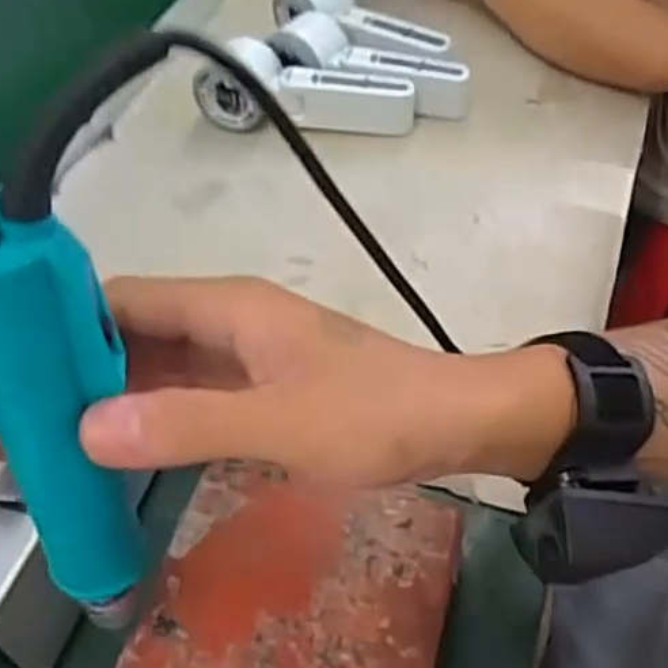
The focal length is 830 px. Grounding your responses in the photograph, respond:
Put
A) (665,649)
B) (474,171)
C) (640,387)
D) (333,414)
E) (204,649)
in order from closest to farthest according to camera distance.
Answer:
(333,414) → (640,387) → (204,649) → (665,649) → (474,171)

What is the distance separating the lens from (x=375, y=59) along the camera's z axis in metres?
0.647

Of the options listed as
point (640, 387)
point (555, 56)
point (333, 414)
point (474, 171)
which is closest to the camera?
point (333, 414)

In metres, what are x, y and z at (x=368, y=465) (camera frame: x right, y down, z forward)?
(0.012, 0.042, 0.270)

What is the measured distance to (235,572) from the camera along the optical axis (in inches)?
15.12

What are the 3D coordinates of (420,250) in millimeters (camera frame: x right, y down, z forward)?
(59, -57, 556)

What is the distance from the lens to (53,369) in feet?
0.784

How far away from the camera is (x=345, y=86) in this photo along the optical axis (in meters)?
0.630

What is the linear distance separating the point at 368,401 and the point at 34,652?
23.5cm

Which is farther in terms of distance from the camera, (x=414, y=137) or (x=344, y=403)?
(x=414, y=137)

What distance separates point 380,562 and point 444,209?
0.932 feet

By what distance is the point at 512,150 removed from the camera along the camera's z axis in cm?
63.5

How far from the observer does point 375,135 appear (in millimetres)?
655

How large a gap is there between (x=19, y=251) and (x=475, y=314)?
354 mm

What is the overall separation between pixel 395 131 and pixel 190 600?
0.410m

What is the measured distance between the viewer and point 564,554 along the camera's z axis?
302mm

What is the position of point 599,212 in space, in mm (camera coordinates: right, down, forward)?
(191, -88, 581)

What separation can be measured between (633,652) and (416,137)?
0.399 metres

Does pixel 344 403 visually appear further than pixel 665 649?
No

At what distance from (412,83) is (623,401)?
39.6 centimetres

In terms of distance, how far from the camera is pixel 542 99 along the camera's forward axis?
26.70 inches

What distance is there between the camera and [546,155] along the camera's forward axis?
0.633 metres

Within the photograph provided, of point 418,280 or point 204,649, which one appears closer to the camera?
point 204,649
